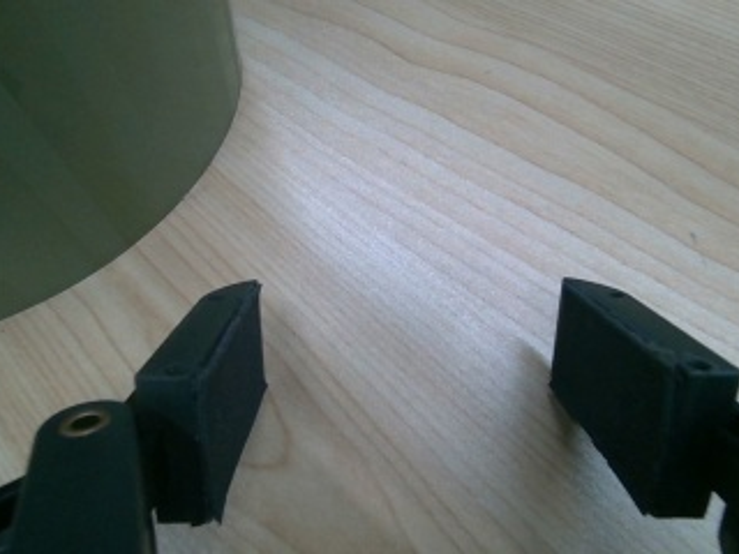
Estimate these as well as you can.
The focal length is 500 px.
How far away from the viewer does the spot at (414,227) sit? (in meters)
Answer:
0.127 meters
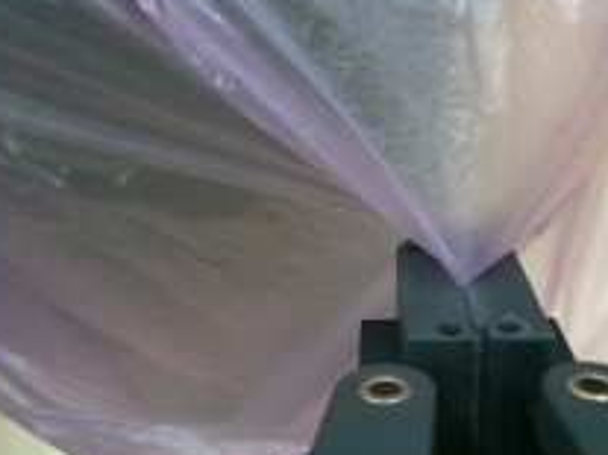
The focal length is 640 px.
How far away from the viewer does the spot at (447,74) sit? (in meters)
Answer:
0.106 meters
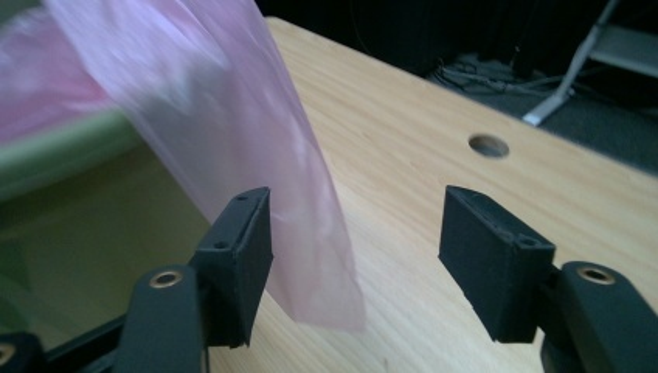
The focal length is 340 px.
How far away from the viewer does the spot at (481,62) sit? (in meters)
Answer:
2.035 meters
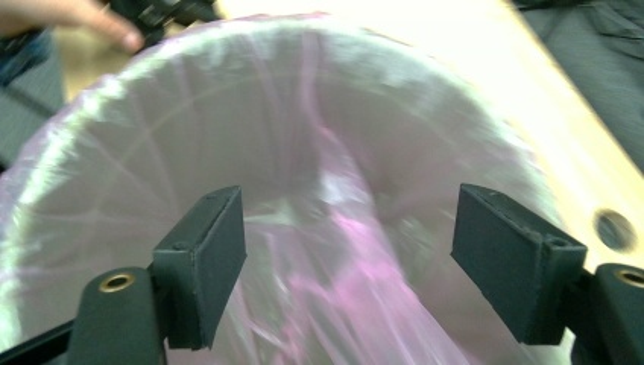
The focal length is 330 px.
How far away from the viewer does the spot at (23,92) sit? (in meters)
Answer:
1.036 meters
